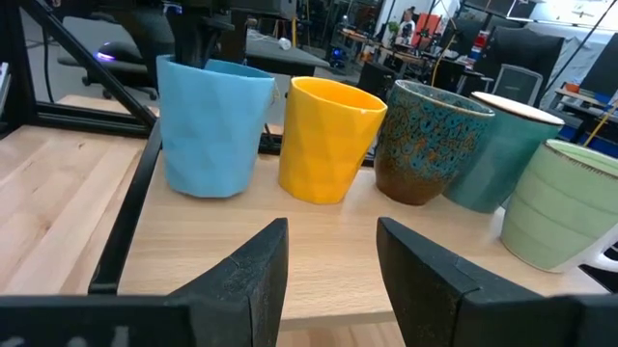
### Along the viewing direction, how far away is the orange mug at pixel (328, 140)?
Looks like 261 mm.

### How far away from the viewer does pixel (198, 61) sit?
I'd say 233 mm.

### Can you see whether pixel (103, 257) or pixel (451, 176) is farther from the camera?
I'd go with pixel (451, 176).

